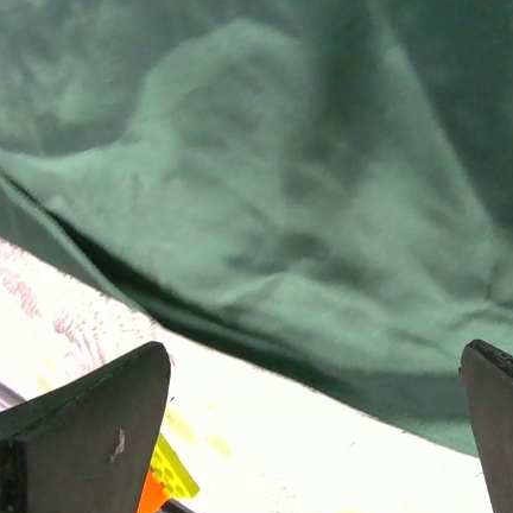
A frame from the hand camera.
L/R offset to the cloth at [366, 181] from the tips (millimetres)? Leave out the unit. Positive means right. -> 17
How far must the jaws travel forward to reach the level of the cloth at [366, 181] (millimetres)? Leave out the unit. -> 55
